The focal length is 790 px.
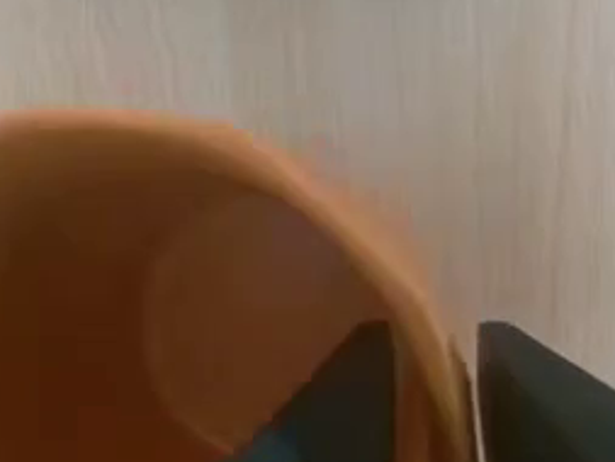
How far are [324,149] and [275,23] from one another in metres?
0.03

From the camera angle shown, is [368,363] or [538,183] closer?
[368,363]

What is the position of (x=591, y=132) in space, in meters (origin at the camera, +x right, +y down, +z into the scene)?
(0.061, -0.021, 0.168)

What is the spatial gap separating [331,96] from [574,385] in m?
0.11

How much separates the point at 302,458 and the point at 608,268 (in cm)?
12.1

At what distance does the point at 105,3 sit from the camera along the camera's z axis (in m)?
0.19

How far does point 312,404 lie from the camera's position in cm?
7.9

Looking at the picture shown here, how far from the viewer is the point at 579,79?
16.8 cm

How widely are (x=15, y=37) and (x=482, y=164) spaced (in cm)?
11.3

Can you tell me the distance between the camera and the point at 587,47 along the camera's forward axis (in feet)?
0.55

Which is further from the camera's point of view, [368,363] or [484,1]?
[484,1]

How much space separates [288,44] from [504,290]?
0.07 m

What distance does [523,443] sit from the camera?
8.2 centimetres

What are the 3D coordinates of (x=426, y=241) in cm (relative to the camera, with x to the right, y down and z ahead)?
(2.7, 0.2, 17.6)

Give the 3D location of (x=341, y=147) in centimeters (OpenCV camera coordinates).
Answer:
(0.8, -1.9, 17.8)

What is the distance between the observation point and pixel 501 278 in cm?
17.3

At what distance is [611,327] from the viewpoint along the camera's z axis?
0.17 m

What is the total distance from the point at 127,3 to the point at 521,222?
0.10 m

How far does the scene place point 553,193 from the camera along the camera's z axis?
0.558ft

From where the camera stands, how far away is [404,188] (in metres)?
0.18
